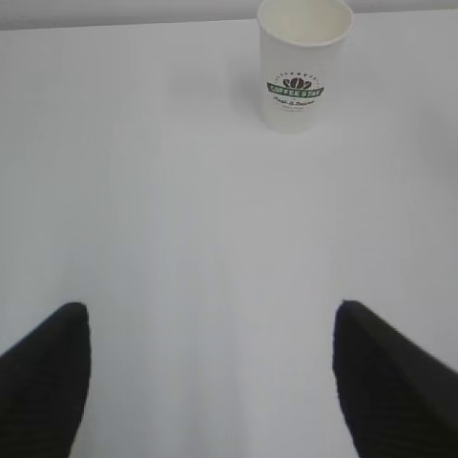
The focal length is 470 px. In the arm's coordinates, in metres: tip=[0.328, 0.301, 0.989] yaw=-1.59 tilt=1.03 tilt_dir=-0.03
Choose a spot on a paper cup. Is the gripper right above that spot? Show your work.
Paper cup: pixel (303, 32)
Where the gripper would land: below the picture
Gap right in the picture ≈ 0.098 m
Gap up in the picture ≈ 0.385 m
Picture right, in the arm's axes = (cos(yaw), sin(yaw)) = (cos(-1.59), sin(-1.59)) = (-0.019, -1.000)
Picture up, in the arm's axes = (-sin(yaw), cos(yaw)) = (1.000, -0.019)
Move = gap right * picture right + gap up * picture up = 0.098 * (-0.019, -1.000) + 0.385 * (1.000, -0.019) = (0.383, -0.105) m
New position = tip + move = (0.328, 0.301) + (0.383, -0.105) = (0.711, 0.196) m
Length of the move = sqrt(0.383^2 + (-0.105)^2) = 0.397 m
Lined up (within 0.02 m)? 0.397 >= 0.02, so no
